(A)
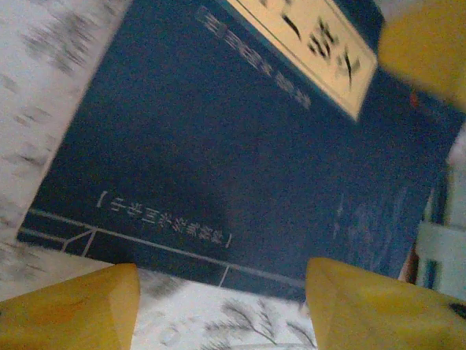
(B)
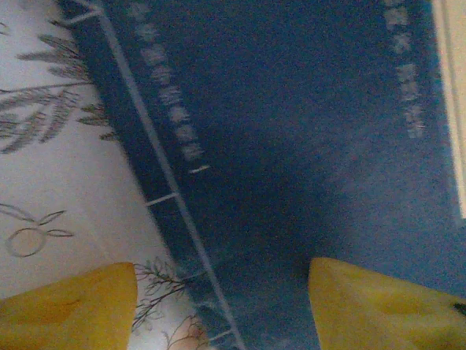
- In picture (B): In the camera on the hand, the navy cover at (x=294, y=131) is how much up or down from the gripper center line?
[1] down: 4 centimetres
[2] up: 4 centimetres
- [2] up: 4 centimetres
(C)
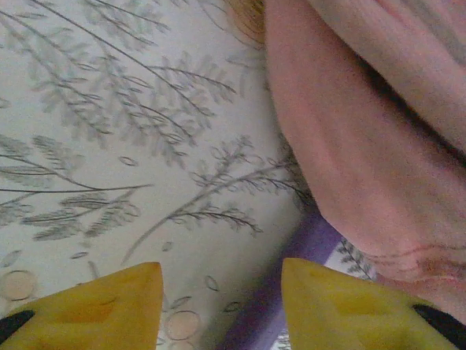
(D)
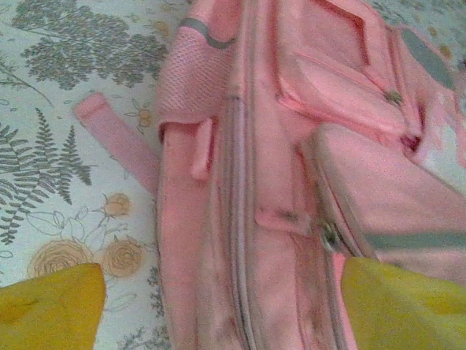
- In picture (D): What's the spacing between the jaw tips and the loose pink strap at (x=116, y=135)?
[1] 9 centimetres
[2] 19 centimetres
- [2] 19 centimetres
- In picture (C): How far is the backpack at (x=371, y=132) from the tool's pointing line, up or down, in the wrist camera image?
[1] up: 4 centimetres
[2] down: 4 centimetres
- [1] up: 4 centimetres
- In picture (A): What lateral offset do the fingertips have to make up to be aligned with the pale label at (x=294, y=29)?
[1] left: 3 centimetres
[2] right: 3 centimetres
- [2] right: 3 centimetres
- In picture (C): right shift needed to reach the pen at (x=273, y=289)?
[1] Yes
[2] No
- [1] Yes
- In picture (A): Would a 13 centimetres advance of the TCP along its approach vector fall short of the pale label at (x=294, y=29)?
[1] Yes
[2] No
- [2] No
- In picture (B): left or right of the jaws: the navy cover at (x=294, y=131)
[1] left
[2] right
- [2] right
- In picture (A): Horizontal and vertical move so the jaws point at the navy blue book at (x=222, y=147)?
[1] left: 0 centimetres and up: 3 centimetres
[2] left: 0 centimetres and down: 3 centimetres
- [1] left: 0 centimetres and up: 3 centimetres
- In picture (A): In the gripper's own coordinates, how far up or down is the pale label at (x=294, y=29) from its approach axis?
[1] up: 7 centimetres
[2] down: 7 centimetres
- [1] up: 7 centimetres
